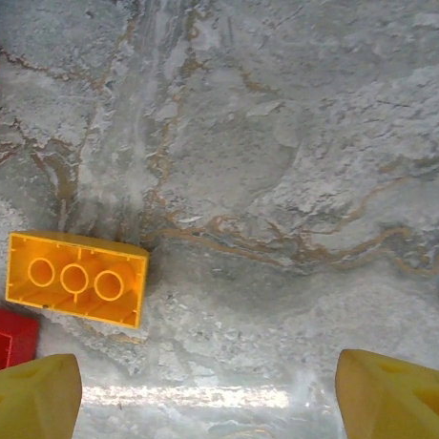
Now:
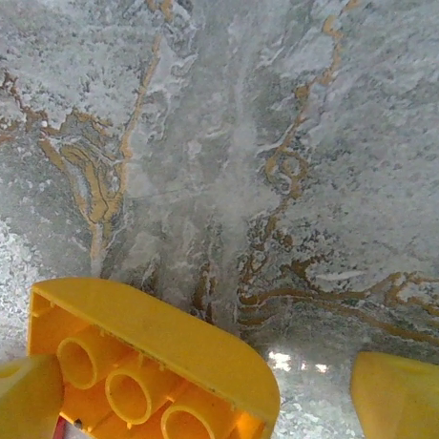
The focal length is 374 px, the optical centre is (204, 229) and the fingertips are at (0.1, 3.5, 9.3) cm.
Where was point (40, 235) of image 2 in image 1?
[29, 208]
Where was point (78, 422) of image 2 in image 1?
[45, 305]
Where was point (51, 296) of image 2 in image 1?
[24, 235]
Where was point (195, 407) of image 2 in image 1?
[111, 269]
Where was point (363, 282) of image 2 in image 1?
[201, 222]
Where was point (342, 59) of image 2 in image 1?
[182, 112]
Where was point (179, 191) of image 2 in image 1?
[107, 179]
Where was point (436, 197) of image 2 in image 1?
[229, 175]
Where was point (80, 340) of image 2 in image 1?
[44, 257]
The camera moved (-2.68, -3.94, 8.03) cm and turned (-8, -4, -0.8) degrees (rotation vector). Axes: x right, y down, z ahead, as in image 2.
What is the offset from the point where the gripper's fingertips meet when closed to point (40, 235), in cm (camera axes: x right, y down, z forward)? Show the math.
In image 1: (29, 208)
Lens distortion: small
Without the rotation = (29, 208) rotated by (8, 4, 0.8) degrees = (58, 154)
Parallax in y = 154 - 235 = -81 px
Pixels from centre = 154 - 229 = -75 px
Depth = (focal length * move down - pixels from centre * move ahead) / parallax = (374 * (-3.94) - (-75) * 8.03) / (-81) = (-1473.56 - (-602.25)) / (-81) = -871.31 / (-81) = 10.8 cm
Right of the camera = (x - centre x) * depth / focal length = (40 - 204) * 10.8 / 374 = -4.7 cm
Down from the camera = (y - centre y) * depth / focal length = (235 - 229) * 10.8 / 374 = 0.2 cm
From the fingertips = (right, down, depth) - fingertips = (-4.7, 0.2, 10.8) - (0.1, 3.5, 9.3) = (-4.8, -3.3, 1.5) cm
Between the fingers? no
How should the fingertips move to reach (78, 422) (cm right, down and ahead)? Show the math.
In image 1: (45, 305)
Lens distortion: small
Without the rotation = (45, 305) rotated by (8, 4, 0.8) degrees = (77, 249)
Parallax in y = 249 - 422 = -173 px
Pixels from centre = 249 - 229 = 20 px
Depth = (focal length * move down - pixels from centre * move ahead) / parallax = (374 * (-3.94) - 20 * 8.03) / (-173) = (-1473.56 - 160.6) / (-173) = -1634.16 / (-173) = 9.4 cm
Right of the camera = (x - centre x) * depth / focal length = (78 - 204) * 9.4 / 374 = -3.2 cm
Down from the camera = (y - centre y) * depth / focal length = (422 - 229) * 9.4 / 374 = 4.9 cm
From the fingertips = (right, down, depth) - fingertips = (-3.2, 4.9, 9.4) - (0.1, 3.5, 9.3) = (-3.3, 1.4, 0.1) cm
Between the fingers? maybe
